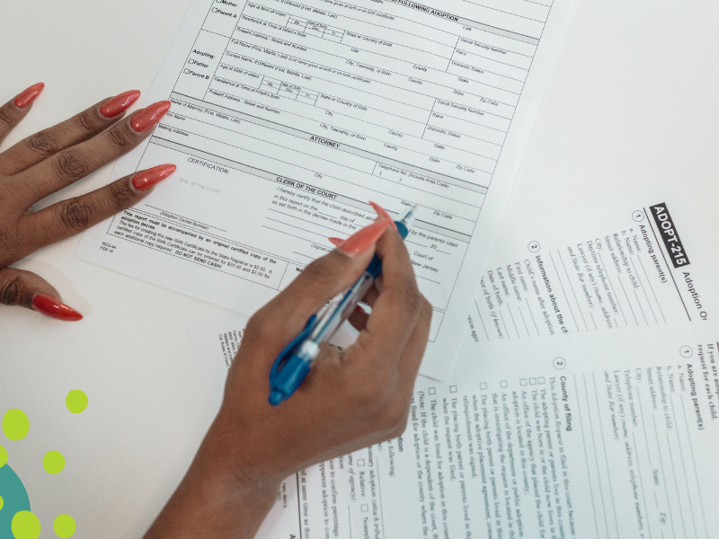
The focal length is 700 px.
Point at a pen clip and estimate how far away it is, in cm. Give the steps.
Location: (288, 356)
Edge pixels: (271, 403), (313, 314)
Apparent span = √((313 − 271)² + (403 − 314)²) = 98 px
Physical span ≈ 4.7 cm
Depth = focal length × physical span / apparent span = 700 × 4.7 / 98 = 33.6 cm
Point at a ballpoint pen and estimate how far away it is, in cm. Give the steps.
Location: (323, 328)
Edge pixels: (267, 399), (416, 207)
Apparent span = √((416 − 267)² + (399 − 207)²) = 243 px
Physical span ≈ 11.8 cm
Depth = focal length × physical span / apparent span = 700 × 11.8 / 243 = 34.0 cm
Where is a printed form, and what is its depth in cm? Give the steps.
Location: (599, 269)
Edge pixels: (473, 296), (706, 250)
Apparent span = √((706 − 473)² + (296 − 250)²) = 237 px
Physical span ≈ 14.4 cm
Depth = focal length × physical span / apparent span = 700 × 14.4 / 237 = 42.5 cm
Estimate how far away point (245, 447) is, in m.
0.365
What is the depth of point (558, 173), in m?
0.438
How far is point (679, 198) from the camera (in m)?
0.428
